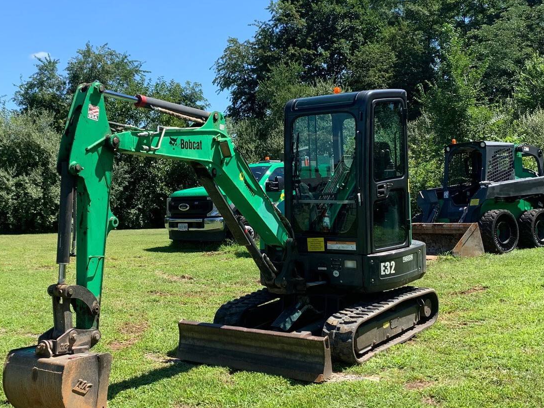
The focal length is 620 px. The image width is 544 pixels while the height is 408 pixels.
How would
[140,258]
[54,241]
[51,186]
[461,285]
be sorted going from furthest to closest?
[51,186] → [54,241] → [140,258] → [461,285]

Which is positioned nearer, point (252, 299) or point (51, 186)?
point (252, 299)

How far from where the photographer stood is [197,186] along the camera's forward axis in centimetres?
1917

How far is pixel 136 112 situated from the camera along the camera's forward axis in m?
29.2

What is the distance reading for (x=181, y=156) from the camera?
5.21m

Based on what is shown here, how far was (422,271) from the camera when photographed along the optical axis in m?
7.27

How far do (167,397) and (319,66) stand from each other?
123 ft

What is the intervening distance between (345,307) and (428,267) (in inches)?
208

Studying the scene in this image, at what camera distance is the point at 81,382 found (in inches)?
160

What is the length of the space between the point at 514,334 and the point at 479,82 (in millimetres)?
20883

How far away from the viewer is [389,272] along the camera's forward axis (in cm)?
651

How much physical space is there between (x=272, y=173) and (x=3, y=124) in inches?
690

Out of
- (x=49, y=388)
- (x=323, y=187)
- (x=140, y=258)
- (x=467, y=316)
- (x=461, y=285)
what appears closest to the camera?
(x=49, y=388)

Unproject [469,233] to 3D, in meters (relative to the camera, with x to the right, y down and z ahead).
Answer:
(3.97, 0.59, 12.83)

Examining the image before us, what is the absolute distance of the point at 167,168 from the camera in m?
29.2

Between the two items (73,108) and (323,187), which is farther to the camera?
(323,187)

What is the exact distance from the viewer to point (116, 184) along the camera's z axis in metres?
28.3

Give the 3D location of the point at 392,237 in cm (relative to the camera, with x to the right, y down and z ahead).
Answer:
(128, 36, 675)

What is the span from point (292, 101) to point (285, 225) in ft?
4.46

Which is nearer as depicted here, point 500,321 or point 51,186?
point 500,321

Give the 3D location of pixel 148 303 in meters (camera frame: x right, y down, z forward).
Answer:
(-1.91, 1.53, 9.42)

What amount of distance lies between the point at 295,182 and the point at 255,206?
0.70m

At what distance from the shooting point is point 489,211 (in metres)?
13.6
